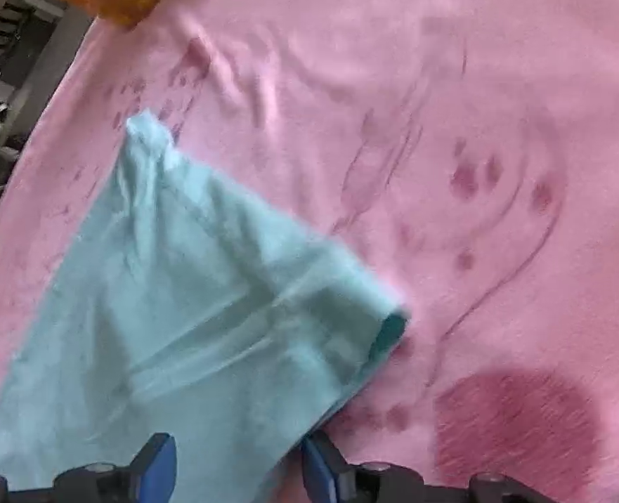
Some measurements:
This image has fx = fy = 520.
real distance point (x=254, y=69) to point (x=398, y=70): 0.11 m
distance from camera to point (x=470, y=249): 0.16 m
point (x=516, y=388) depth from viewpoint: 0.13 m
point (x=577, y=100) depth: 0.15 m
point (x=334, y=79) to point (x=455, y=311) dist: 0.13 m
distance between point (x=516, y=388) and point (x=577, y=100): 0.09 m
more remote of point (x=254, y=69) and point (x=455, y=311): point (x=254, y=69)
